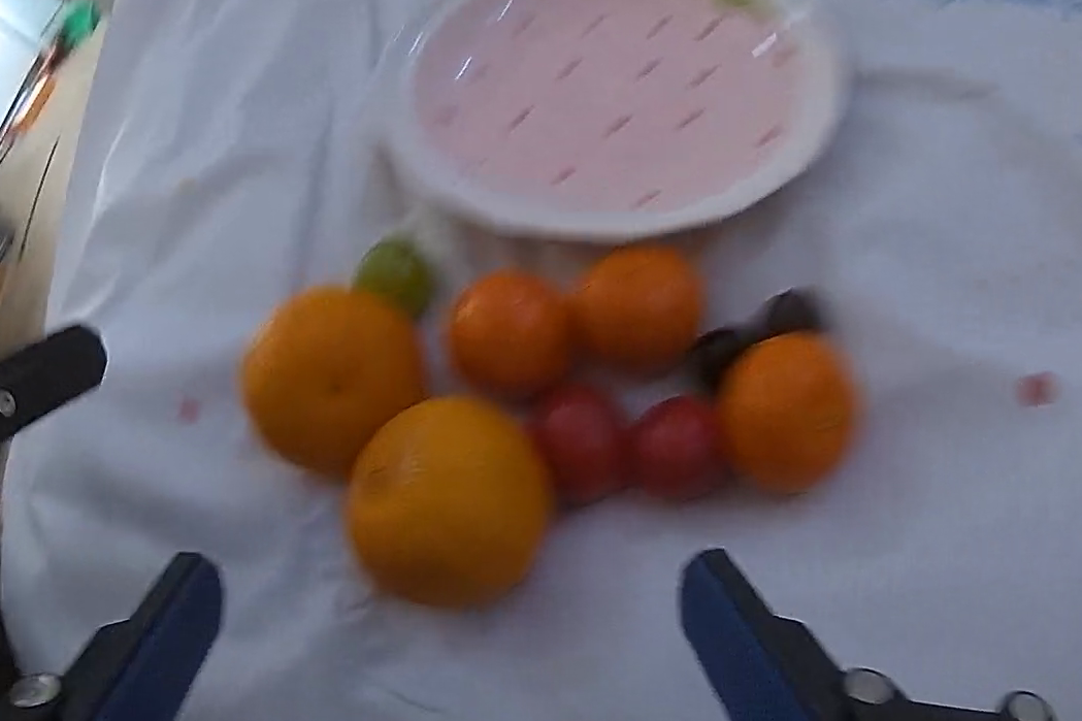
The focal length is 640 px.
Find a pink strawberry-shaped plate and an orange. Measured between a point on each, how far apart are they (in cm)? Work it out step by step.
Pink strawberry-shaped plate: pixel (577, 88), depth ≈ 25.8 cm
Orange: pixel (451, 489), depth ≈ 16.6 cm
Offset in the image plane ≈ 16.9 cm
Depth offset = 25.8 − 16.6 = 9.2 cm
Straight-line distance = √(offset in the image plane² + depth offset²) = √(16.9² + 9.2²) = 19.2 cm
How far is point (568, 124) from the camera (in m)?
0.253
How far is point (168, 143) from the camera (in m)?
0.318
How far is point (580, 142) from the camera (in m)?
0.247
